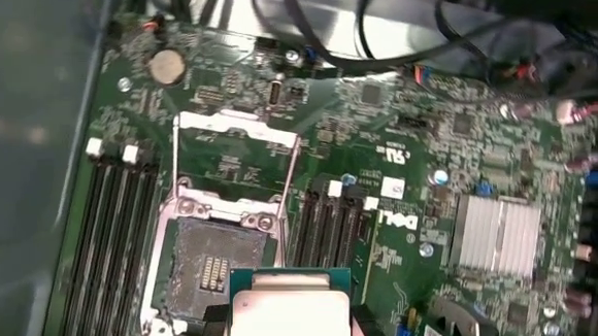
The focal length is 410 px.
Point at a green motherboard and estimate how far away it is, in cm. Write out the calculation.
Pixel: (399, 179)
Edges: (73, 195), (564, 288)
Span in pixels = sqrt((564 - 73)^2 + (288 - 195)^2) = 500 px
Real span: about 29.7 cm
Distance from the camera = focal length * real span / span in pixels = 410 * 29.7 / 500 = 24.4 cm
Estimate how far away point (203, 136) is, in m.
0.24
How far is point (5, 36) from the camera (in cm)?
15.6
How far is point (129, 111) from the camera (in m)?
0.24
